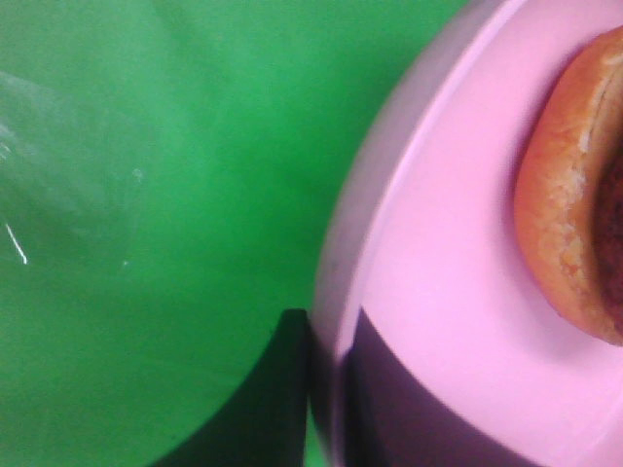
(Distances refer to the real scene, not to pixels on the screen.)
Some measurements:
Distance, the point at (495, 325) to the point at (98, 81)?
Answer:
about 156 mm
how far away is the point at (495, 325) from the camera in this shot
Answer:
about 152 mm
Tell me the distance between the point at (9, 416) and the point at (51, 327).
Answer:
about 39 mm
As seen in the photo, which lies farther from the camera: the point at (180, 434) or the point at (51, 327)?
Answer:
the point at (180, 434)
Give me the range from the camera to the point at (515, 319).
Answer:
about 155 mm
